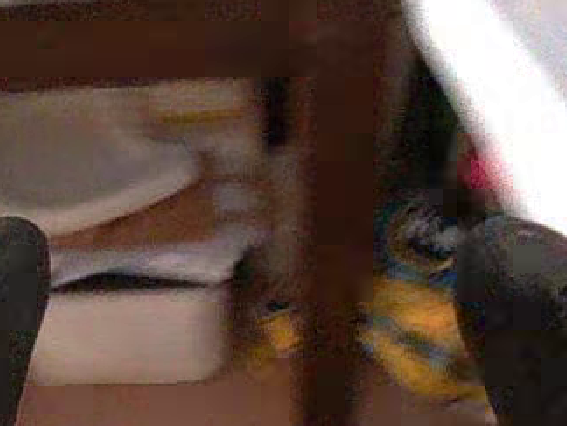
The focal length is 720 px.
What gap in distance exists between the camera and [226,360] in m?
1.03

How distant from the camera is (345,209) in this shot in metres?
0.54

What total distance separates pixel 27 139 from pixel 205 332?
368mm

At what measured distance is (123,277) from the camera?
88.0 cm

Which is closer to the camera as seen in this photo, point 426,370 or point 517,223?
point 517,223

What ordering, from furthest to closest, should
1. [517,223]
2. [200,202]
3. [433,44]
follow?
[200,202] → [433,44] → [517,223]

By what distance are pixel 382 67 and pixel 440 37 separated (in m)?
0.11

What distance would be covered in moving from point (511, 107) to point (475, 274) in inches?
7.36

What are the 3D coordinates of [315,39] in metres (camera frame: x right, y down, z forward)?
(0.019, -0.105, 0.437)

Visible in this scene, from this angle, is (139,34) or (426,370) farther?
(426,370)

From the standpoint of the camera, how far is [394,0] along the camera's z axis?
42.1cm

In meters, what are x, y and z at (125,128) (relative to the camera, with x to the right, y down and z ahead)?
(-0.224, -0.119, 0.994)

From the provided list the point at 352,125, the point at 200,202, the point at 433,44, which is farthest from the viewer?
the point at 200,202

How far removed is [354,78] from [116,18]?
0.500 ft

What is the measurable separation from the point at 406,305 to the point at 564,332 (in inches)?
30.35

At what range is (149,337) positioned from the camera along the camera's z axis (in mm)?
937

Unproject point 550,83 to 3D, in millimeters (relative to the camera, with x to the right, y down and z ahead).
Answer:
(101, -49, 282)

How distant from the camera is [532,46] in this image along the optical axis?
30.6 centimetres

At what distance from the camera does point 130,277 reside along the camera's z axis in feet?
2.89

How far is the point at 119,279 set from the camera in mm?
882

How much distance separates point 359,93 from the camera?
0.47 metres

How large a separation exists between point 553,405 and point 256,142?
0.94 metres

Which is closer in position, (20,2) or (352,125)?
(20,2)
